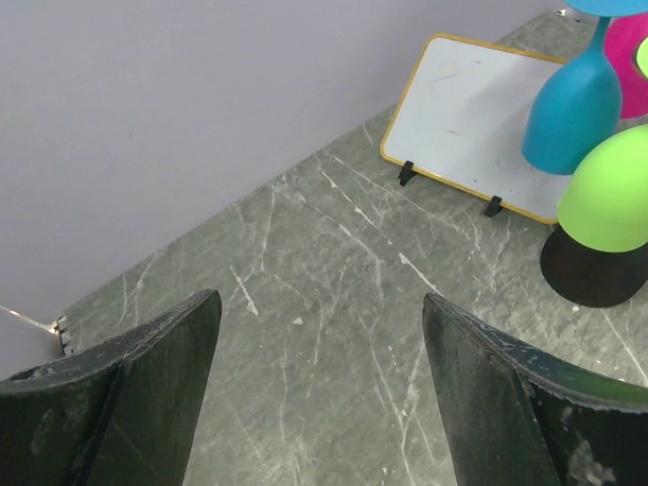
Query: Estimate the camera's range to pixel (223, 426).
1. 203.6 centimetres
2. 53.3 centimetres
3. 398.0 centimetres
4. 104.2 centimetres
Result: 2. 53.3 centimetres
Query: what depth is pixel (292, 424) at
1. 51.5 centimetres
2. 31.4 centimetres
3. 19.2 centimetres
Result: 1. 51.5 centimetres
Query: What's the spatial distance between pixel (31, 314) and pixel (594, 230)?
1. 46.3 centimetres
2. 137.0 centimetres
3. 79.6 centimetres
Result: 3. 79.6 centimetres
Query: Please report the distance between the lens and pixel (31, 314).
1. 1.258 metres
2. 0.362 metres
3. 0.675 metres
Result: 3. 0.675 metres
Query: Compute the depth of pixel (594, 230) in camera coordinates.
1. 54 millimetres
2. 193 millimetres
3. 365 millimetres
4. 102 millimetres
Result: 3. 365 millimetres
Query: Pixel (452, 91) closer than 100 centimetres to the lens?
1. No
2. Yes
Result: 2. Yes
